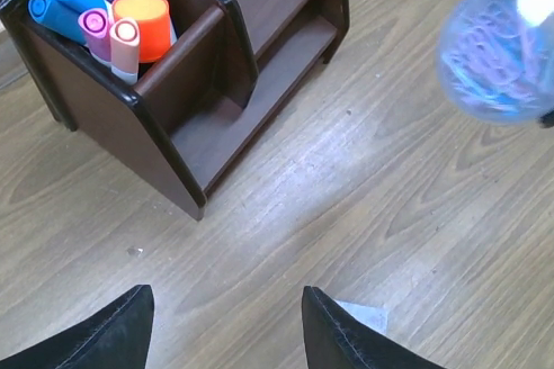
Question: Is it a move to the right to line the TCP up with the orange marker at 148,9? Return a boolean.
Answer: False

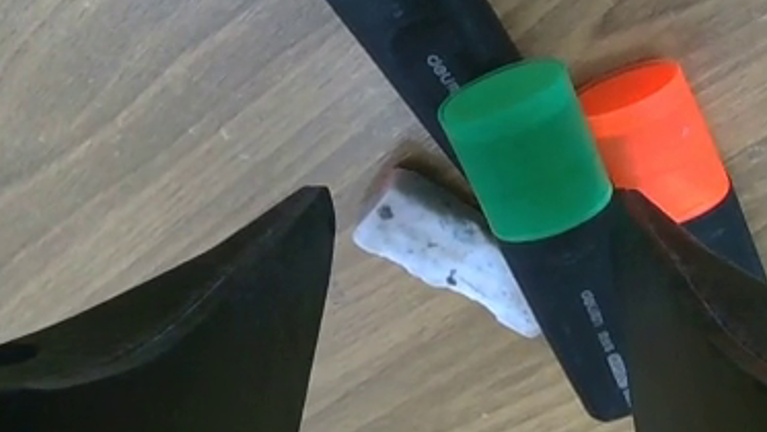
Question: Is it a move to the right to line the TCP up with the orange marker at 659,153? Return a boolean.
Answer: True

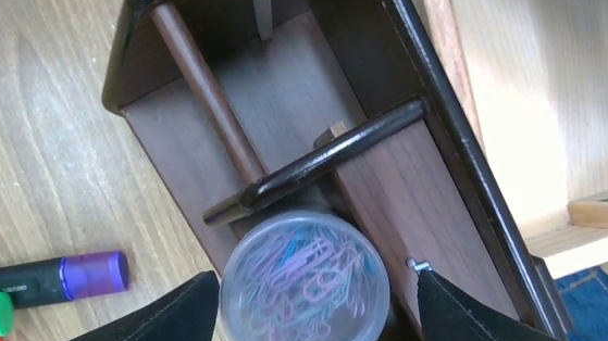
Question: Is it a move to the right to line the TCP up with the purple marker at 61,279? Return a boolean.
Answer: False

